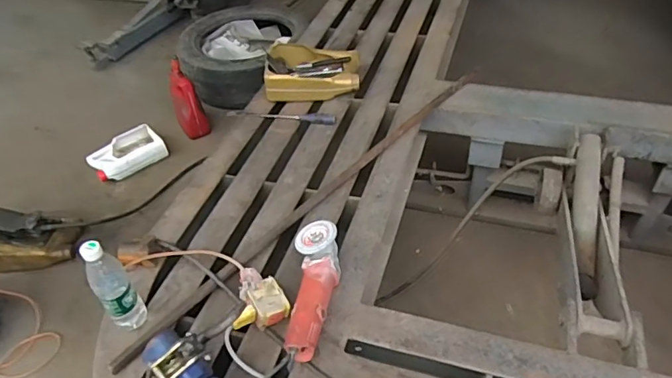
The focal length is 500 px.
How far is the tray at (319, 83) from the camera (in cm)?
159.6
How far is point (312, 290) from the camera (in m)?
0.956
